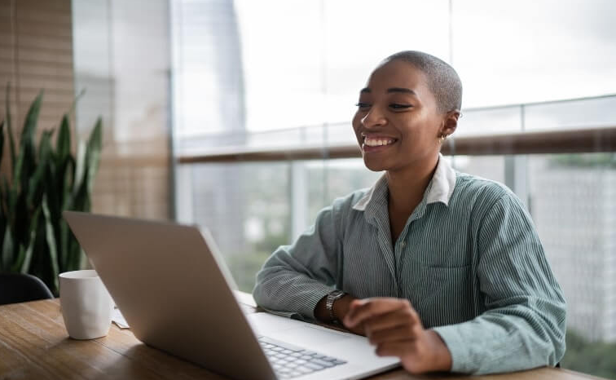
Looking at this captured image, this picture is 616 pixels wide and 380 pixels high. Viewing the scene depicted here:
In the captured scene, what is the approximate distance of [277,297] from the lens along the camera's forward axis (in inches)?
54.5

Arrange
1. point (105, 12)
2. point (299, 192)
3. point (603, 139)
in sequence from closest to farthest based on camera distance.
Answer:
point (603, 139), point (299, 192), point (105, 12)

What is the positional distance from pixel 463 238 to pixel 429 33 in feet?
4.35

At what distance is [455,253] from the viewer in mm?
1300

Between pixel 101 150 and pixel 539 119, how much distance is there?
287 cm

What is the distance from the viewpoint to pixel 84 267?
3601 mm

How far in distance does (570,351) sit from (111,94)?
124 inches

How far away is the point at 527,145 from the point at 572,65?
297 mm

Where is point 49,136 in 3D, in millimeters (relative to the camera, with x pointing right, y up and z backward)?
(-1420, 293, -3349)

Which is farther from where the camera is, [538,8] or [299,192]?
[299,192]

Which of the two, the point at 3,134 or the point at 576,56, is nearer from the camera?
the point at 576,56

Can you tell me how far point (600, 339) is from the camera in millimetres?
2007

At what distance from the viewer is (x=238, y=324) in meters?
0.84

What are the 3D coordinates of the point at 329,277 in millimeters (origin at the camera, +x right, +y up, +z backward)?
(55, -222, -1557)

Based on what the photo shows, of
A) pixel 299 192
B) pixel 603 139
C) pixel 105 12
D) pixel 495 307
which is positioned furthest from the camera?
pixel 105 12

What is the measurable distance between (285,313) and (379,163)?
394 millimetres

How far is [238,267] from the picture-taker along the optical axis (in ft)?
12.1

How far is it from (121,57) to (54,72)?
447 mm

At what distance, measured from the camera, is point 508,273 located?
1130mm

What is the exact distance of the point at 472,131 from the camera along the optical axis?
230 cm

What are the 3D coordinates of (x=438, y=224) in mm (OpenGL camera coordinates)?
(284, -75, -1332)

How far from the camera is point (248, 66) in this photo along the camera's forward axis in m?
3.47

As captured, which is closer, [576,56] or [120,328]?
[120,328]
